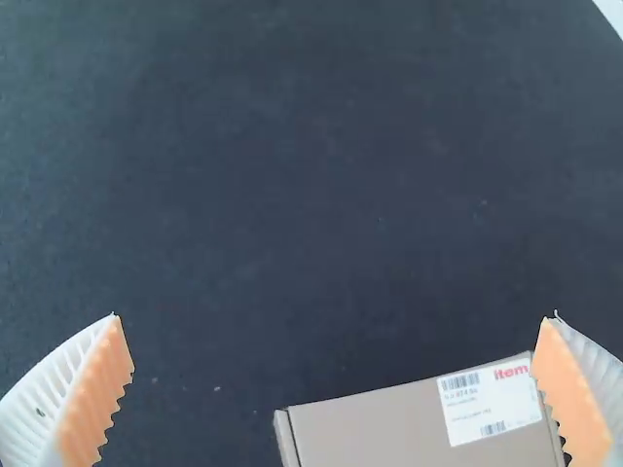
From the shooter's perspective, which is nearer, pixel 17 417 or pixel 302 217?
pixel 17 417

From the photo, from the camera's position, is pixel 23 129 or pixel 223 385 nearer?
pixel 223 385

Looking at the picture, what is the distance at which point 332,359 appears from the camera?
0.403m

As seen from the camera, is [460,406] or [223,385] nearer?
[460,406]

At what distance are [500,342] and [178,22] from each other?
1.563ft

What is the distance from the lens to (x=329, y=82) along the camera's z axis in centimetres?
52.6

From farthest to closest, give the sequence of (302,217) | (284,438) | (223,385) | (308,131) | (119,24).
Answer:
(119,24), (308,131), (302,217), (223,385), (284,438)

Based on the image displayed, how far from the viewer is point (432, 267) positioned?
0.450 meters

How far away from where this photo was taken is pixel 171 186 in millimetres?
449

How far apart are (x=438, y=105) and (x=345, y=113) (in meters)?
0.101

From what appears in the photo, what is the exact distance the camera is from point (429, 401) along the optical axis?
309 millimetres

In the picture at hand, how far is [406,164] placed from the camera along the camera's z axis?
0.493m

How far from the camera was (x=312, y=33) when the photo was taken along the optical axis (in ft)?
1.827

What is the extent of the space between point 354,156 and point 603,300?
0.916 ft

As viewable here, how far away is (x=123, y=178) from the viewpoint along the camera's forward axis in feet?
1.462

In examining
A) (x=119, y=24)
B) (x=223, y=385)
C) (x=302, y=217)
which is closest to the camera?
(x=223, y=385)

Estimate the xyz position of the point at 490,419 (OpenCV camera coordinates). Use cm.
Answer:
(9.6, 11.0, 30.8)

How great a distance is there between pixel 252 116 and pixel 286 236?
131mm

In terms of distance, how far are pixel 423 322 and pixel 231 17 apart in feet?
1.297

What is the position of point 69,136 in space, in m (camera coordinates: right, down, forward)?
(-0.261, -0.105, 0.457)

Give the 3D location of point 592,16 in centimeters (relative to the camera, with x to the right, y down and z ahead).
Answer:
(41.0, -36.4, 69.0)

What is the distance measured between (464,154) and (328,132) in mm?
135

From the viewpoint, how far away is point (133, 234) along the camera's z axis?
0.424 m
